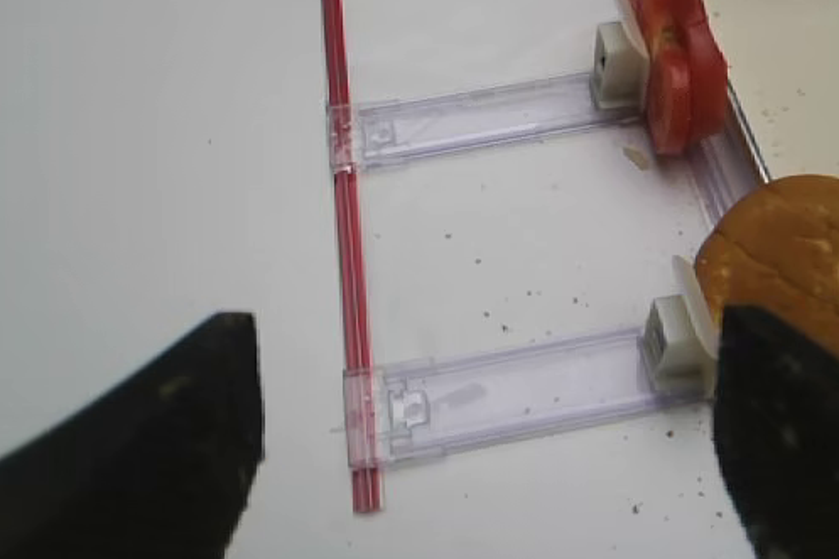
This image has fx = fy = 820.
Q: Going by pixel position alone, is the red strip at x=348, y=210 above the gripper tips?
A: Yes.
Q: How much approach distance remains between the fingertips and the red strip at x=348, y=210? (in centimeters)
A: Roughly 25.2 cm ahead of the tips.
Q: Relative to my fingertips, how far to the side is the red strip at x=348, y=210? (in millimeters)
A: Best guess: 62 mm to the left.
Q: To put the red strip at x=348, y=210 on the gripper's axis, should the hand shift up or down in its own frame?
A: Go down.
